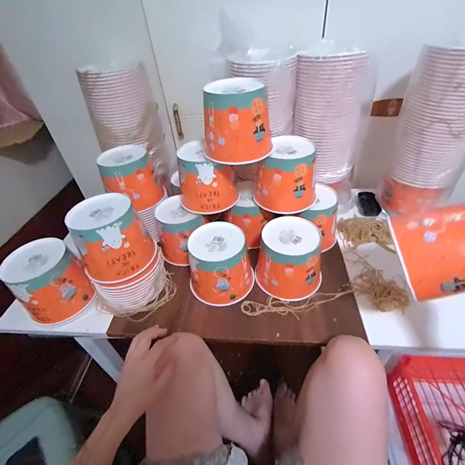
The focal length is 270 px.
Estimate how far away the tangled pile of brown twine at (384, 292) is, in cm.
60.5
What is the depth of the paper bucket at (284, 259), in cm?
62.3
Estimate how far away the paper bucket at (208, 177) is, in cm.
66.3
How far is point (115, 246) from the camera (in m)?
0.531
